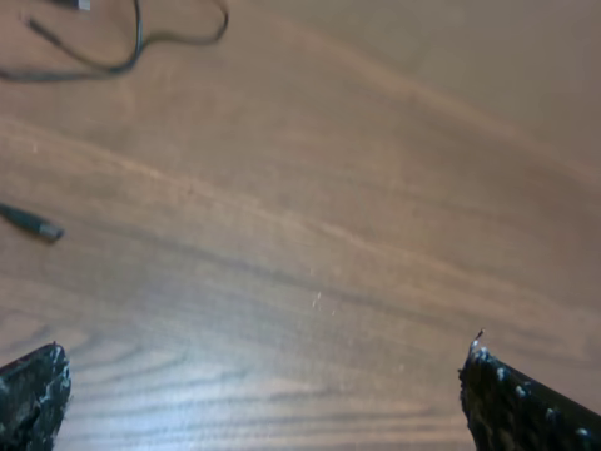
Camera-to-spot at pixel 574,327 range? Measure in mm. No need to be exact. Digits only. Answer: 524
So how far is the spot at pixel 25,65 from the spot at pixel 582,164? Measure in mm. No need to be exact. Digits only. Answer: 929
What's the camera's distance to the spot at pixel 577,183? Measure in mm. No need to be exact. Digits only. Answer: 765
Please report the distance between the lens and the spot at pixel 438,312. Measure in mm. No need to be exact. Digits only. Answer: 432
